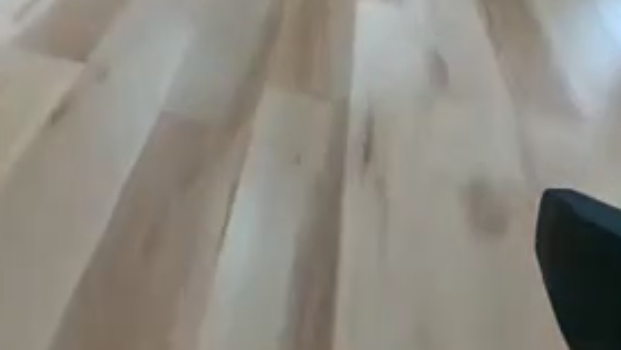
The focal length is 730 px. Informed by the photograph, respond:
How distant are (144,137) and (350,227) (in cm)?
9.7

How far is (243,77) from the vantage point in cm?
38.0

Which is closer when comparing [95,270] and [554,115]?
[95,270]

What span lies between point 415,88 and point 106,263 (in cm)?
22.4

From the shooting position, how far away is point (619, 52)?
538 mm

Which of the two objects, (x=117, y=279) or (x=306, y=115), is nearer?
(x=117, y=279)

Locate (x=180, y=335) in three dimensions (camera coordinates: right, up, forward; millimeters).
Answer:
(-44, -53, 244)

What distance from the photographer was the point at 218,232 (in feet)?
0.942

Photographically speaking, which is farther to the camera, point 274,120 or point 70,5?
point 70,5

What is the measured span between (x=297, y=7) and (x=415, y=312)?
241 millimetres

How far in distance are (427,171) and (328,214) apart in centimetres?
6.7

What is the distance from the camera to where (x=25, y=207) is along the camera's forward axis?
265mm

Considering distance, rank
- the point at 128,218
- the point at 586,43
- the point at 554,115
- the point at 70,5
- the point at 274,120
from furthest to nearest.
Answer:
the point at 586,43 > the point at 554,115 > the point at 70,5 > the point at 274,120 > the point at 128,218

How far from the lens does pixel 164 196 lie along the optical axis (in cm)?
29.2

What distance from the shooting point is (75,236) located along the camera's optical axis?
26.2 cm

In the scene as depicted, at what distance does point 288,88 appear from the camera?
384 mm

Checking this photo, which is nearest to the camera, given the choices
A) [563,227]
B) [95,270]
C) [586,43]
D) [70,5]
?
[563,227]

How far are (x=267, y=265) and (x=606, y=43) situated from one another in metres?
0.366

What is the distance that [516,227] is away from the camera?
0.344 m

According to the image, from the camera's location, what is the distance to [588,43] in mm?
535

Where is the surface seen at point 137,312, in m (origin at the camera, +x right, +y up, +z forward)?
(-0.059, -0.047, 0.246)

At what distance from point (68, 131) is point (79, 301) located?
93 mm

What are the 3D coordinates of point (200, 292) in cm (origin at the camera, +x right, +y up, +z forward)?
(-4.0, -4.2, 26.0)
